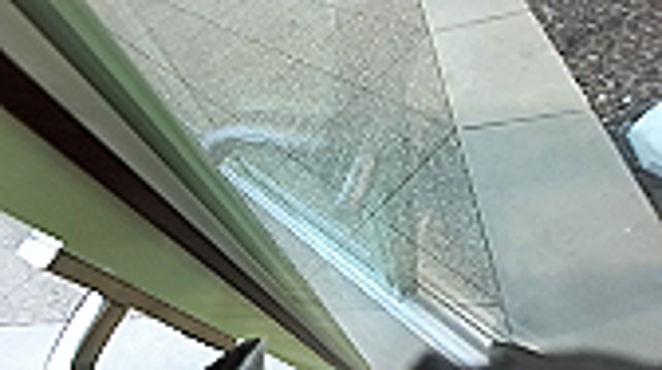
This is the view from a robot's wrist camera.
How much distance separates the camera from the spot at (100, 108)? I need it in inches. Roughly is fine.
7

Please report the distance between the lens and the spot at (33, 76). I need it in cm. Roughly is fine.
14

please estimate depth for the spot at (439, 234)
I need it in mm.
1064

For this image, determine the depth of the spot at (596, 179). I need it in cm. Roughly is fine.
114

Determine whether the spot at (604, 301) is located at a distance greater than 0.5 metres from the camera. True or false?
True

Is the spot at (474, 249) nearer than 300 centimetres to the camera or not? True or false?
True

